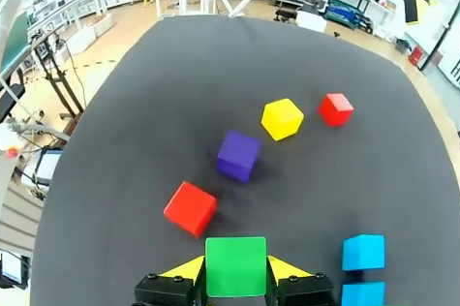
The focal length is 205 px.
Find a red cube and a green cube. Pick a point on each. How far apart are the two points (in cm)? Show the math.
Red cube: at (190, 207), depth ≈ 14.6 cm
Green cube: at (235, 265), depth ≈ 9.5 cm
Difference in the image plane ≈ 4.2 cm
Depth difference = 14.6 − 9.5 = 5.1 cm
Total distance = √(difference in the image plane² + depth difference²) = √(4.2² + 5.1²) = 6.6 cm
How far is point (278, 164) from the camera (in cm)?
20.4
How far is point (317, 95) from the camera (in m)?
0.260
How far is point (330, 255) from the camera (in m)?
0.170
